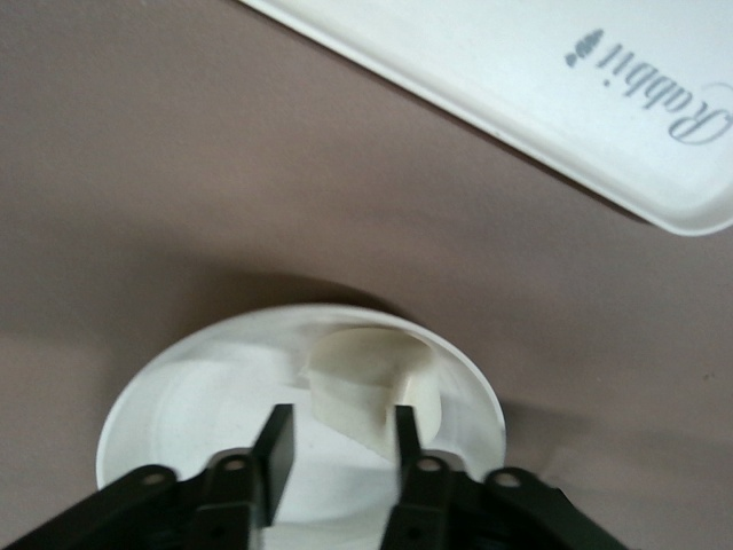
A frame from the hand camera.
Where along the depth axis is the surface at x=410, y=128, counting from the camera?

181 mm

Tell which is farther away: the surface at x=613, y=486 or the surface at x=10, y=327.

the surface at x=613, y=486

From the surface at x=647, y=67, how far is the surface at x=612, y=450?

226 mm

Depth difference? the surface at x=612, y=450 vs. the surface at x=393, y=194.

91 mm

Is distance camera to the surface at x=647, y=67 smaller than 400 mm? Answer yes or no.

yes

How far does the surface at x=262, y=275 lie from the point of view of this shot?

199 mm

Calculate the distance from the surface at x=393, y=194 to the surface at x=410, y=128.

28 mm

